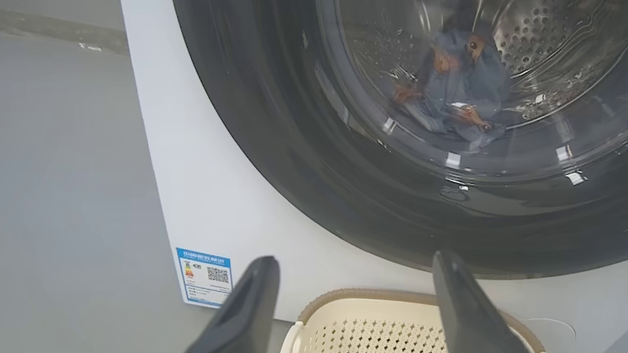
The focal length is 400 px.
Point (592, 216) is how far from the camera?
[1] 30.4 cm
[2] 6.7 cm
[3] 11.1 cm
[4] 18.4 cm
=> 1
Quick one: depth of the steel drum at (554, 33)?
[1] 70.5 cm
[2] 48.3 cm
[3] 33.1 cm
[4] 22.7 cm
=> 3
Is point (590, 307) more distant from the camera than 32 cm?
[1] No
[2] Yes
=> 2
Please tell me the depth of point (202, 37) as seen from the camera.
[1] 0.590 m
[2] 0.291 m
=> 2
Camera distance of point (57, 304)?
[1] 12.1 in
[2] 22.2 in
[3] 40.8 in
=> 2
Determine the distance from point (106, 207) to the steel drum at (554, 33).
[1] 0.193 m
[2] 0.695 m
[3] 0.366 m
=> 2
